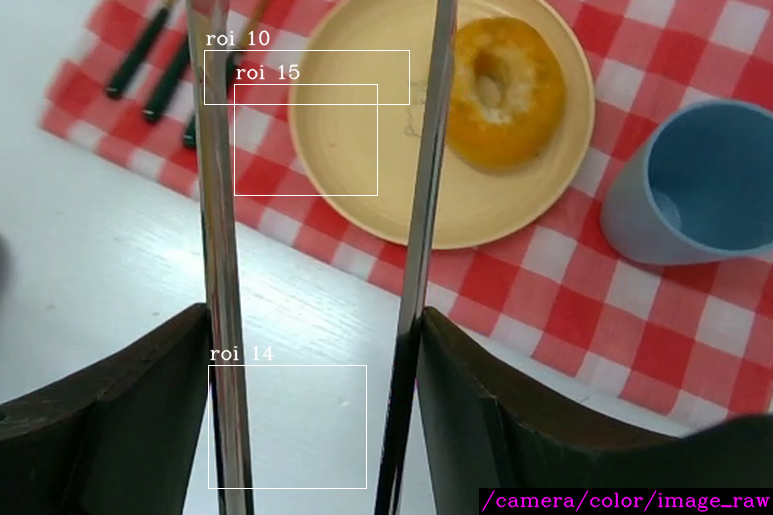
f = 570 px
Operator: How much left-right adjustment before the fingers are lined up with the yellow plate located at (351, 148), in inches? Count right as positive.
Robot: +0.6
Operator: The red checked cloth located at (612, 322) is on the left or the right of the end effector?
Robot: right
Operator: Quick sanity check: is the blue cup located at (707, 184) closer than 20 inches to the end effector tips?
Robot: yes
